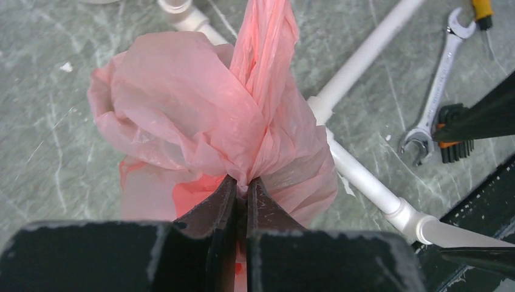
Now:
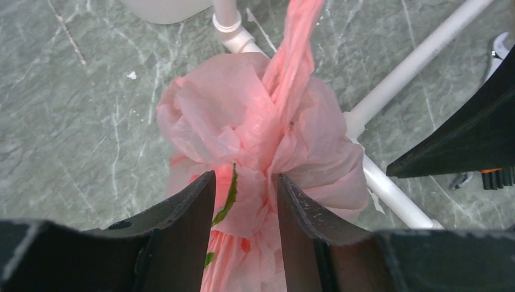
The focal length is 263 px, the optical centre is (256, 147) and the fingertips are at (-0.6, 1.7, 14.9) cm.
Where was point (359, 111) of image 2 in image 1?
[327, 93]
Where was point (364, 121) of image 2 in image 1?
[331, 105]
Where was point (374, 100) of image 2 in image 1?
[341, 82]
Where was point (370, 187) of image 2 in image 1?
[340, 171]
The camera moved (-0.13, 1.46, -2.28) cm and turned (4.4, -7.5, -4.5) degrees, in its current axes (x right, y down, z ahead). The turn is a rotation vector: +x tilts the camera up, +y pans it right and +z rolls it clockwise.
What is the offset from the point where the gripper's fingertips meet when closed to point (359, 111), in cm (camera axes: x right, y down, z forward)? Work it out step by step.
Match in image 1: (327, 93)
Lens distortion: small
Corrected for the turn = (327, 93) rotated by (-4.4, 7.5, 4.5) degrees = (368, 119)
Disparity in x = 368 − 359 = 9 px, too small to triangulate
Depth ≈ 31.9 cm
Right of the camera ≈ 12.6 cm
Down from the camera ≈ -4.5 cm
Offset = (right, down, depth) − fingertips = (12.6, -4.5, 31.9) − (-0.6, 1.7, 14.9) = (13.2, -6.2, 17.0) cm
Between the fingers? no
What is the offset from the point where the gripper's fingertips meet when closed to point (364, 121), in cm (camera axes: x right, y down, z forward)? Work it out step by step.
Match in image 1: (331, 105)
Lens distortion: small, but the point shifts too little to triangulate reliably
Depth ≈ 31.9 cm
Right of the camera = (x − centre x) × depth ÷ focal length = (364 − 256) × 31.9 ÷ 263 = 13.1 cm
Down from the camera = (y − centre y) × depth ÷ focal length = (121 − 147) × 31.9 ÷ 263 = -3.2 cm
Offset = (right, down, depth) − fingertips = (13.1, -3.2, 31.9) − (-0.6, 1.7, 14.9) = (13.7, -4.9, 17.0) cm
Between the fingers? no
